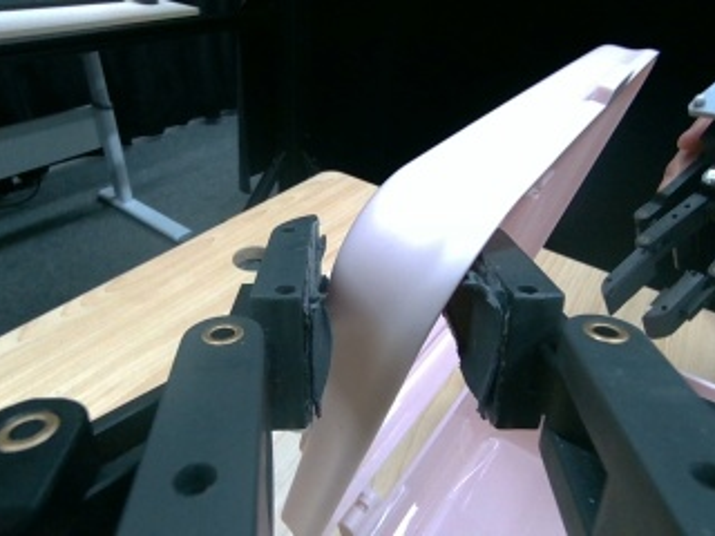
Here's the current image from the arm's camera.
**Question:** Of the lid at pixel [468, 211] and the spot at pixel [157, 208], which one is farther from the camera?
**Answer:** the spot at pixel [157, 208]

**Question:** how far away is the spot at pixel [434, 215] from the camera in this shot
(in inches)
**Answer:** 3.7 inches

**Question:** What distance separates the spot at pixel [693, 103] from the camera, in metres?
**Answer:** 0.286 metres

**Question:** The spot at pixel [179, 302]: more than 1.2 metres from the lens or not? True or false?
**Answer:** false

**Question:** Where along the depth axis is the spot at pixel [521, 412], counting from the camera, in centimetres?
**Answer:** 8.8 centimetres

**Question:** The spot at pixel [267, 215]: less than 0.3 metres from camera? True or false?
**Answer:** false

